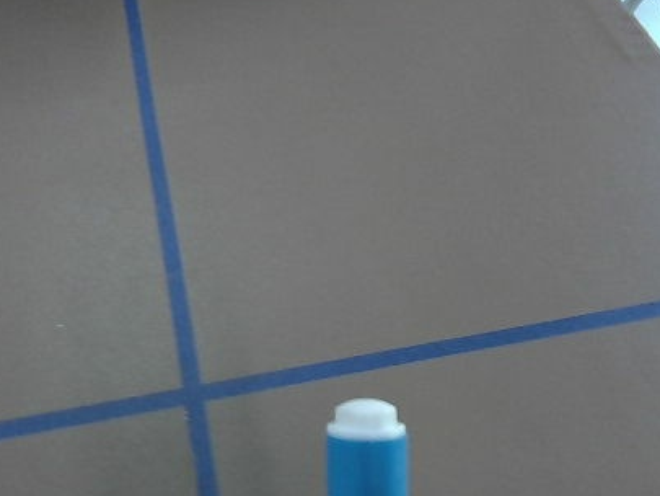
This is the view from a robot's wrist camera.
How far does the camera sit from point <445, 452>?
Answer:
I'd estimate 15.3 in.
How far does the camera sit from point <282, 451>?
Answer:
I'd estimate 14.9 in.
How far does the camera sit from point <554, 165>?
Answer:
I'd estimate 21.1 in.
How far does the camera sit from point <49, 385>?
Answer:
I'd estimate 15.3 in.
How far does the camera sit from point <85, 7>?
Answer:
I'd estimate 23.7 in.
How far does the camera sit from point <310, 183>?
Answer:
I'd estimate 19.8 in.
